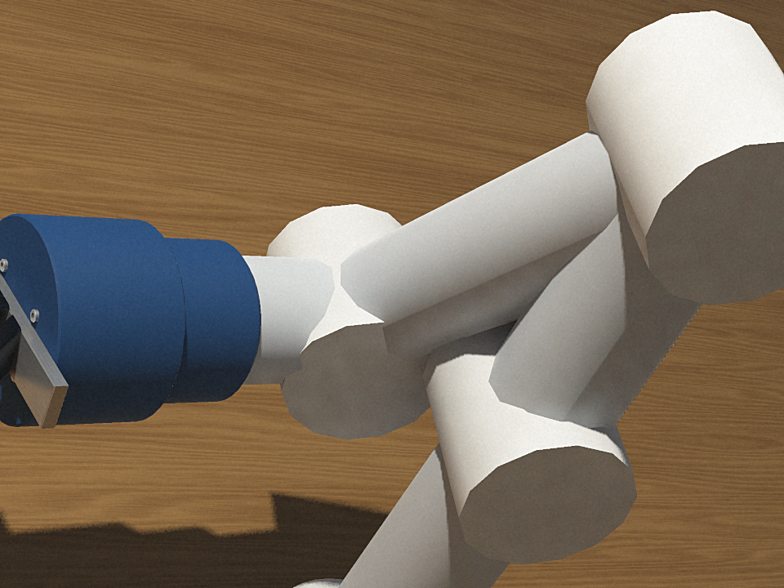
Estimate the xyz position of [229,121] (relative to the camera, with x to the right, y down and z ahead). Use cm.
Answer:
(-11.6, -12.3, 107.9)

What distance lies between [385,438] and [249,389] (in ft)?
0.286

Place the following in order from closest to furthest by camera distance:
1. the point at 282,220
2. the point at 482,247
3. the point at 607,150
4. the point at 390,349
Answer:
the point at 607,150
the point at 482,247
the point at 390,349
the point at 282,220

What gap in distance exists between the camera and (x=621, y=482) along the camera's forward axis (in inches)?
23.61

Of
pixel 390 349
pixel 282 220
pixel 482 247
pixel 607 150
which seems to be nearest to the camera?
pixel 607 150

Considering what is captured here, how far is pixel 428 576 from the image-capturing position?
0.648 meters

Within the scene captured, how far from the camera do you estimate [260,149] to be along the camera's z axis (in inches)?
42.15

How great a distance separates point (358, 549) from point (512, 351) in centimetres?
26.3

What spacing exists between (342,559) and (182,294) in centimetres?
27.3

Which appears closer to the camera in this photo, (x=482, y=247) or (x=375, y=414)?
(x=482, y=247)

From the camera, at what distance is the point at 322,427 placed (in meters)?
0.674

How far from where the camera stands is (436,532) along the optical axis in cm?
63.7

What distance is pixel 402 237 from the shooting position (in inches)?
24.86

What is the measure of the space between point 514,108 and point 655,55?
764mm

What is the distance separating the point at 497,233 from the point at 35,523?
296 millimetres

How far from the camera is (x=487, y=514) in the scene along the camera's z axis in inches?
23.60

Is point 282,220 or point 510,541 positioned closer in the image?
point 510,541

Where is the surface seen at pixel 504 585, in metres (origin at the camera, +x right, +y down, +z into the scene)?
(0.063, 0.165, 0.854)

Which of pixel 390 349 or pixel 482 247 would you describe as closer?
pixel 482 247

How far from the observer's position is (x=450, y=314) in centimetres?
61.6

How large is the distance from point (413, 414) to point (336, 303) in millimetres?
68

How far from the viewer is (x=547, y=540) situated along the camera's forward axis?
2.025 ft

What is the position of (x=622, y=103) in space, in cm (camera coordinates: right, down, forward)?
(8.2, -6.8, 53.8)
